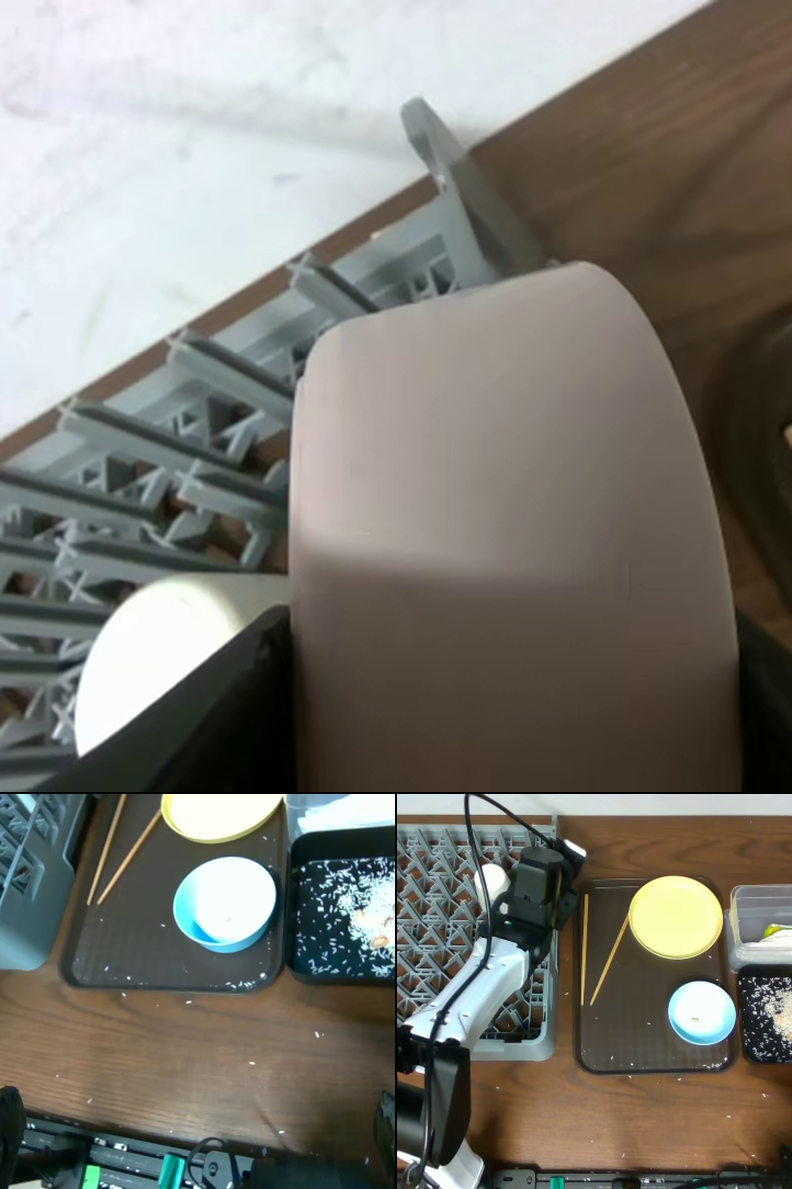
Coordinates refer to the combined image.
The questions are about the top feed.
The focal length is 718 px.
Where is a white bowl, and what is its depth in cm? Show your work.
Location: (491, 507)
Opposite edges: (291, 544), (718, 523)
Size in pixels = √((718 - 291)² + (544 - 523)²) = 428 px
Real size ≈ 5.1 cm
Depth = focal length · real size / size in pixels = 718 · 5.1 / 428 = 8.6 cm
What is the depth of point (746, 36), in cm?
31.1
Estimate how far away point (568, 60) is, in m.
0.328
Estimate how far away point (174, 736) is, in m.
0.064
